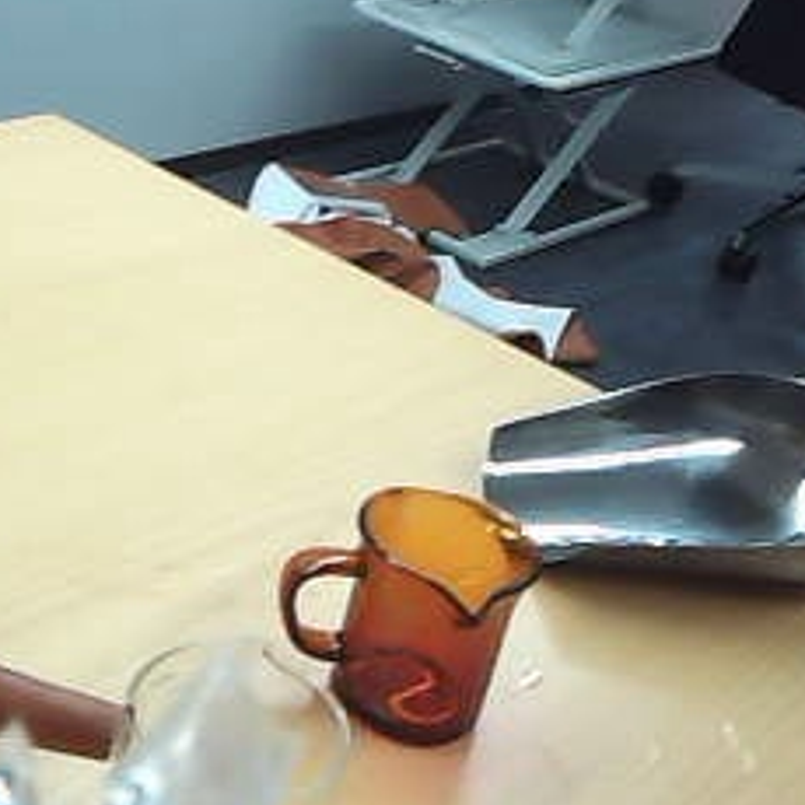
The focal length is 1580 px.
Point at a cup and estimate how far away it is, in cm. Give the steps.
Location: (439, 565)
Edges: (353, 709), (441, 495)
Size in pixels = sqrt((441 - 353)^2 + (709 - 495)^2) = 231 px
Real size: about 7.3 cm
Distance from the camera = focal length * real size / size in pixels = 1580 * 7.3 / 231 = 49.9 cm
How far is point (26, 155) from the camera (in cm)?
90.7
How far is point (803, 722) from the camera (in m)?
0.553
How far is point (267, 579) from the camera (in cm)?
57.0
